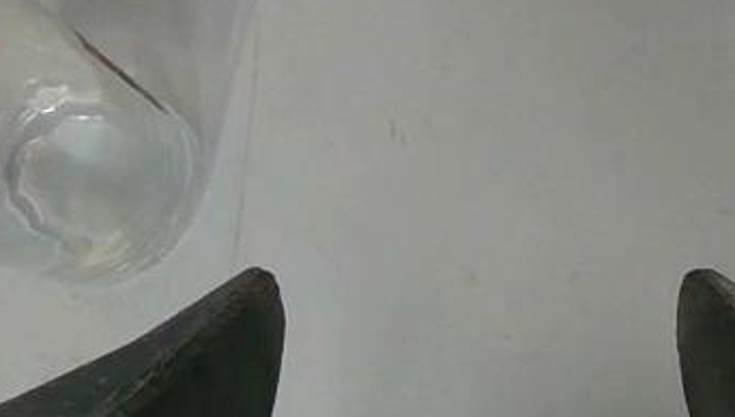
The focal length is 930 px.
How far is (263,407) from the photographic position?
14.1 centimetres

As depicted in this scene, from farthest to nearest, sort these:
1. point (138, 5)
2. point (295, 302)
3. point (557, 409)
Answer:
point (138, 5), point (295, 302), point (557, 409)

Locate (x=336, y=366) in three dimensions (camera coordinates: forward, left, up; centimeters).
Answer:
(40.8, 1.2, -6.8)

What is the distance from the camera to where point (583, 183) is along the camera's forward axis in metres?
0.41

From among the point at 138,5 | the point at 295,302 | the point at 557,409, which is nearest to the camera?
the point at 557,409

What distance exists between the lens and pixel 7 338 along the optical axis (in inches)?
17.13

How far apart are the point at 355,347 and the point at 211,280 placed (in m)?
0.07

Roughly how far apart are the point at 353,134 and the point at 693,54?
16.0cm

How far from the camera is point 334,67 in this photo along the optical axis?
436 millimetres

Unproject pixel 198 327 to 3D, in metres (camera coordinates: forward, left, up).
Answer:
(0.118, 0.020, -0.015)

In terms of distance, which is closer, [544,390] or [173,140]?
[544,390]

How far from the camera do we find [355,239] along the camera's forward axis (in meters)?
0.42

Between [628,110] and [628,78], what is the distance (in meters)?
0.01

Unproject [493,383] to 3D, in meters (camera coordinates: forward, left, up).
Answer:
(0.396, -0.055, -0.075)

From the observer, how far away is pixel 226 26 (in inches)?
17.69

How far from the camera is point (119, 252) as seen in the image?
0.41 metres

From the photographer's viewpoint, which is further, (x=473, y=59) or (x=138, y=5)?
(x=138, y=5)

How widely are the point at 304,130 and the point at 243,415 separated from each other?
30.8cm

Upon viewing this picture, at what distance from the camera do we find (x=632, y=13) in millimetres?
418

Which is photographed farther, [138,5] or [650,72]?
[138,5]

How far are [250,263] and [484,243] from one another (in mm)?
105

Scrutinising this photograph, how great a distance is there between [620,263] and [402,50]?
14.0 centimetres

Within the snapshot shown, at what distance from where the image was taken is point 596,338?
0.39 m
